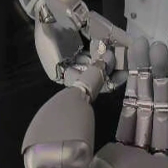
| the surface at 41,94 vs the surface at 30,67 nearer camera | The surface at 41,94. |
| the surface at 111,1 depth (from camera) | 45.8 cm. |
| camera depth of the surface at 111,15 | 49.9 cm. |
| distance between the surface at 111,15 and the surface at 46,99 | 75.7 cm. |
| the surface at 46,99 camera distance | 97.5 cm. |
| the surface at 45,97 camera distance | 100.4 cm. |
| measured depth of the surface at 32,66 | 140.5 cm. |
